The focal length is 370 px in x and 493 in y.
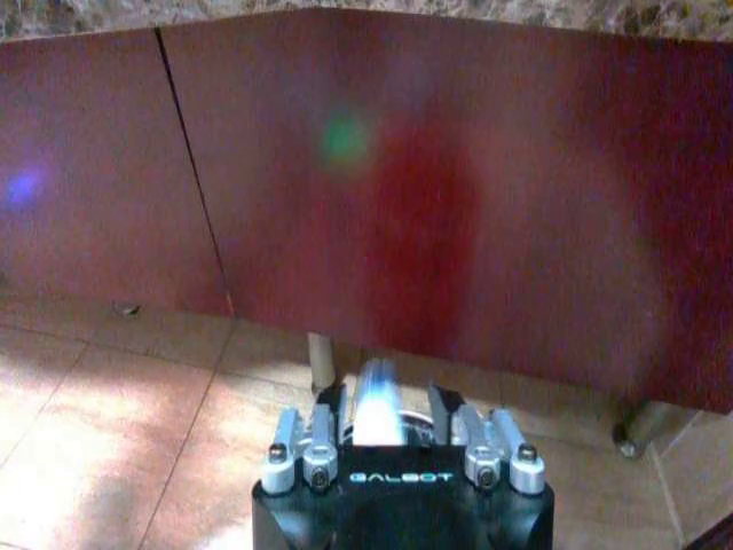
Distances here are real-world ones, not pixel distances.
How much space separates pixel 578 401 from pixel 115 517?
895 mm

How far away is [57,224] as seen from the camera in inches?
22.16

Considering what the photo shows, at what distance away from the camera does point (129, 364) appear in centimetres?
81.6

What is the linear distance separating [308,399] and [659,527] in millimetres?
657

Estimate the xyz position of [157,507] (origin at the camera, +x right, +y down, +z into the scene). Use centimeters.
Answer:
(-38.0, 30.0, 66.6)

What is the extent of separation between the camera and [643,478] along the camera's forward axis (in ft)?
2.226

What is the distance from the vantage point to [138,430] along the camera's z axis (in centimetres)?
73.8

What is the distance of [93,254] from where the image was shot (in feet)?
1.923

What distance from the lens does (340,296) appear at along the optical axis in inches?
21.10

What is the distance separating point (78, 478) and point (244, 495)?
310 mm

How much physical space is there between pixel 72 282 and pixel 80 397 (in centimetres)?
24.7

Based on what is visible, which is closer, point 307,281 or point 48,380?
point 307,281

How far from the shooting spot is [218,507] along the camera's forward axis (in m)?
0.671

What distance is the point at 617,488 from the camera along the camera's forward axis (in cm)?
66.8

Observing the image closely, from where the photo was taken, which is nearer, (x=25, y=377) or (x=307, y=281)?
(x=307, y=281)

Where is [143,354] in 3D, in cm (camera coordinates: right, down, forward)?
(-50.2, 11.8, 82.8)
